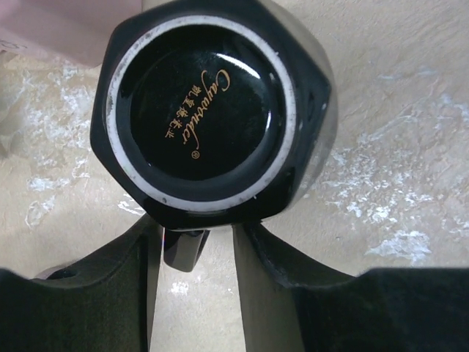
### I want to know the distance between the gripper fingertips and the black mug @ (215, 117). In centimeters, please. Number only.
6.2

